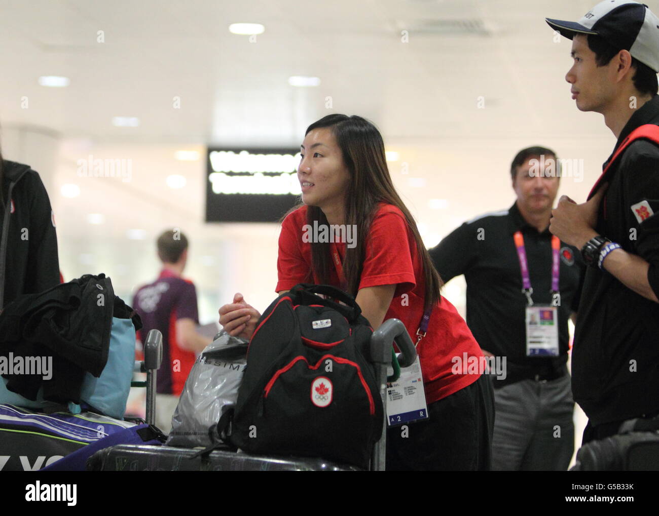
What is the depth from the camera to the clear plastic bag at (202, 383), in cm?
176.2
